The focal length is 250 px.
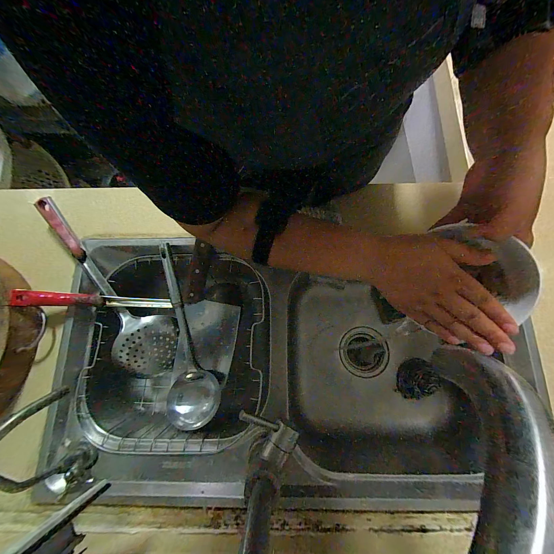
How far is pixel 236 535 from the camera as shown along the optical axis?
13.24 inches

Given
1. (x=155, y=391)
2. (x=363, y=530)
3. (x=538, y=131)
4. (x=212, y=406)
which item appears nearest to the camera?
(x=538, y=131)

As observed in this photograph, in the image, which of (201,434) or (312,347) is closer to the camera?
(201,434)

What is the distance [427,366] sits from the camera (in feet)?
1.761

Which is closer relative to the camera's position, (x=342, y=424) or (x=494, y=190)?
(x=494, y=190)

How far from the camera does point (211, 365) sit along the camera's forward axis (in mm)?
470

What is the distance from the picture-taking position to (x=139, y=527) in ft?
1.142

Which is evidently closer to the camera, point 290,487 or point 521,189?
point 521,189

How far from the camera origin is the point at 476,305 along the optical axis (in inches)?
11.30

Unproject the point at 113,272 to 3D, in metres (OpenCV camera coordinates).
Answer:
(-0.289, -0.008, 0.449)

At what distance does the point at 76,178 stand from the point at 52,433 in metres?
0.731

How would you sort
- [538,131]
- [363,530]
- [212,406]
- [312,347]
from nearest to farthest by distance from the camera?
[538,131] < [363,530] < [212,406] < [312,347]

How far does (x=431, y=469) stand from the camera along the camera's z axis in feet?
1.460

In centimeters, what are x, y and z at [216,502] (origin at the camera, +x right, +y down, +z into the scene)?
(-8.4, 31.4, 35.5)

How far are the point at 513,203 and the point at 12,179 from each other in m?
1.106

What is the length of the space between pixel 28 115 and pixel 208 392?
860 mm

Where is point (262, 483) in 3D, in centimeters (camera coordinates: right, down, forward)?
(-2.0, 29.4, 36.3)

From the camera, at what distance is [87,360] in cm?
42.7

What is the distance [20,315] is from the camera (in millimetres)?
388

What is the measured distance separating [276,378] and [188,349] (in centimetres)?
17.1

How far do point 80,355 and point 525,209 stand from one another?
0.634 m

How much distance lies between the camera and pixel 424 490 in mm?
366

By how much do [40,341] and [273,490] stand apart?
0.427m
